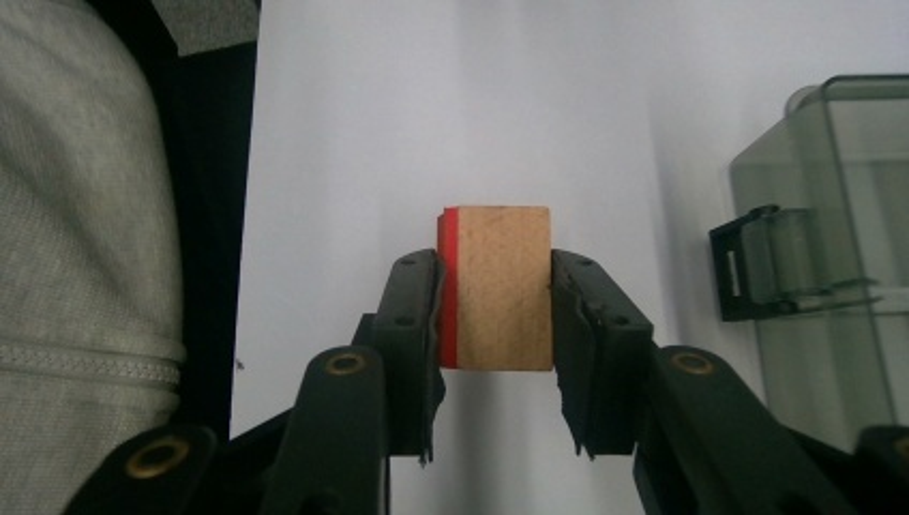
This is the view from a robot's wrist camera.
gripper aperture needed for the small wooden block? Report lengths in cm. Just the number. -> 1.9
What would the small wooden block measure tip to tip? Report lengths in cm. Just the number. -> 3.0
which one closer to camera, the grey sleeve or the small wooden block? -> small wooden block
